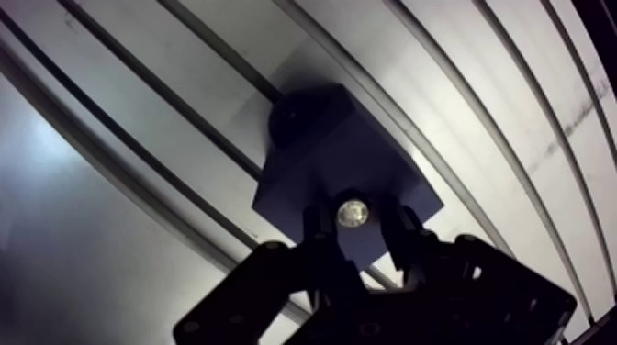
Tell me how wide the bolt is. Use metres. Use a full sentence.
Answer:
In reality, the bolt is 0.017 meters wide.
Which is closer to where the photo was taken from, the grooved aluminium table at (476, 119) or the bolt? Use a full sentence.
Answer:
Between the grooved aluminium table and the bolt, the one more in the foreground is the bolt.
